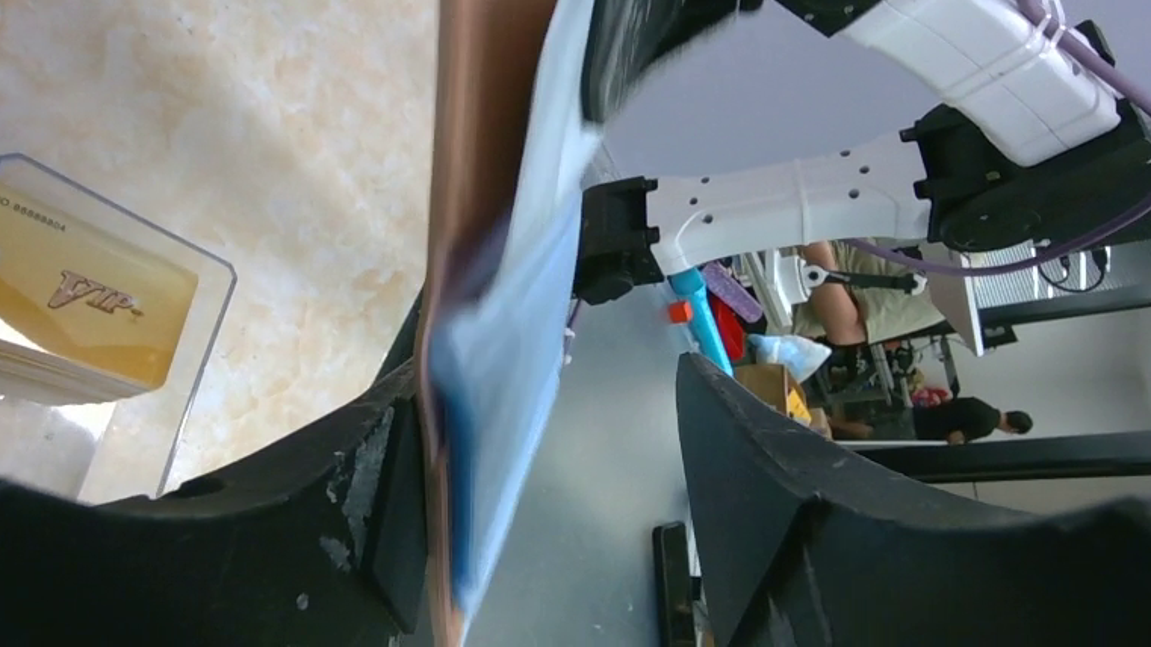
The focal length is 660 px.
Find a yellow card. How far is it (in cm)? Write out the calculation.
Position in the image: (52, 290)
Edge pixels: (38, 358), (91, 226)
Size in the image = sqrt((91 - 38)**2 + (358 - 226)**2) = 142 px
Physical size ~ 5.5 cm
Depth = focal length * physical size / size in the image = 660 * 5.5 / 142 = 25.6 cm
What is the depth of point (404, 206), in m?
0.498
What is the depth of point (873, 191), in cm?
44.1
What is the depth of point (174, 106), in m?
0.346
